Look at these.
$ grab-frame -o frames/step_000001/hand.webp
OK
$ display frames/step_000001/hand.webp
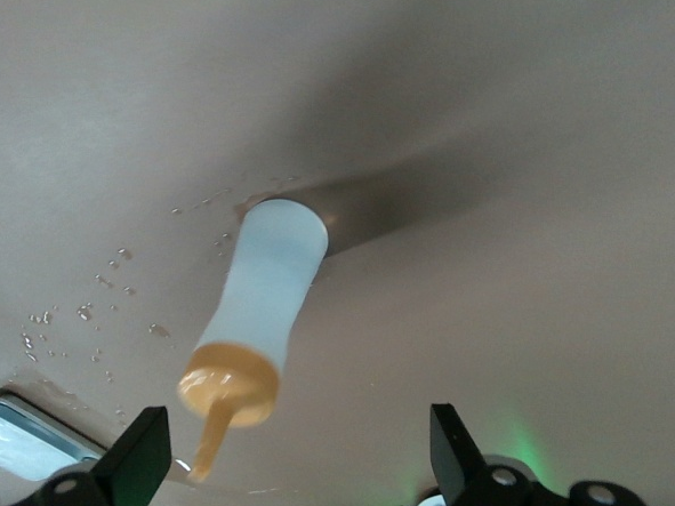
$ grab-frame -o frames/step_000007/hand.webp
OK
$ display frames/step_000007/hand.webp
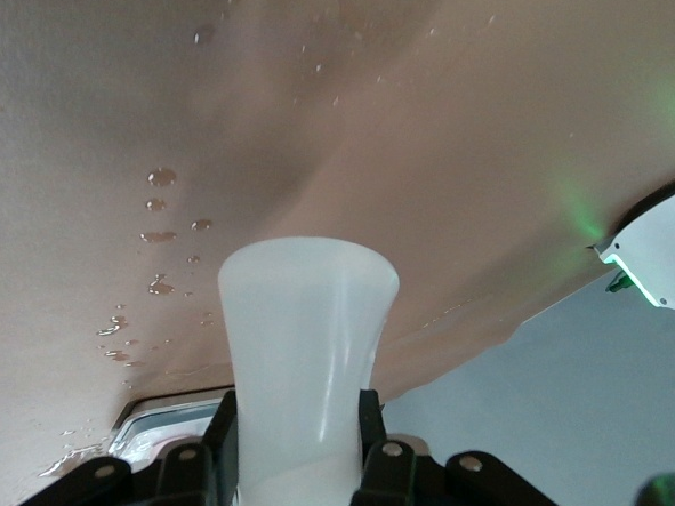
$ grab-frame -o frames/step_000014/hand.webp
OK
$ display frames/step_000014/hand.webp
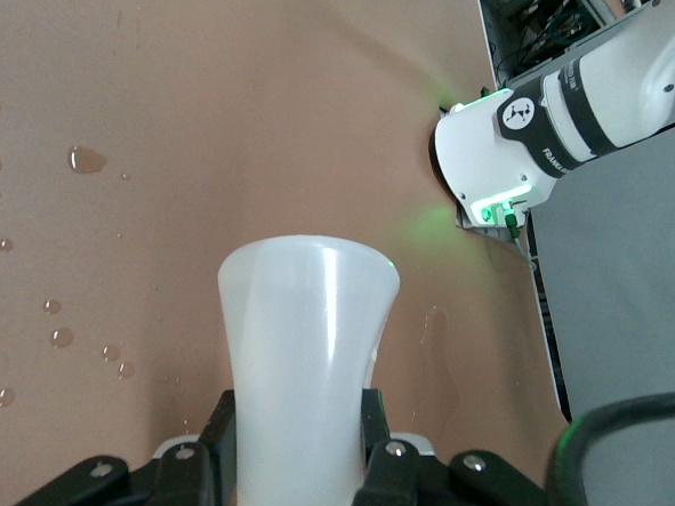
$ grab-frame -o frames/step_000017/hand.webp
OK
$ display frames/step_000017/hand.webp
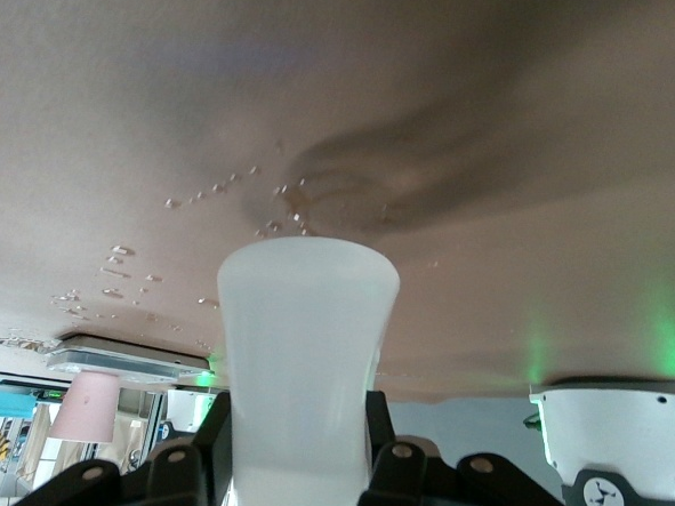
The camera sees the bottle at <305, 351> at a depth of 13cm.
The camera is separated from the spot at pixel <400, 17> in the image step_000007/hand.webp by 19cm.
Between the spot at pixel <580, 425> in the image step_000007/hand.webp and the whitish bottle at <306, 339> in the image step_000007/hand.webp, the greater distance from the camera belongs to the spot at pixel <580, 425> in the image step_000007/hand.webp.
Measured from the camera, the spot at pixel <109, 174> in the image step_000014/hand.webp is 29cm away.
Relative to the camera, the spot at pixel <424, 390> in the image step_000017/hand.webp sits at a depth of 80cm.
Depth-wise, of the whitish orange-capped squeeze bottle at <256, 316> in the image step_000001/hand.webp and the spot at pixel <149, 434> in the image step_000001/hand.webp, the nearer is the spot at pixel <149, 434> in the image step_000001/hand.webp.
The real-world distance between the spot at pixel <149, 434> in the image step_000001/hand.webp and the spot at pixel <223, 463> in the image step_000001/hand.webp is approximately 57cm.
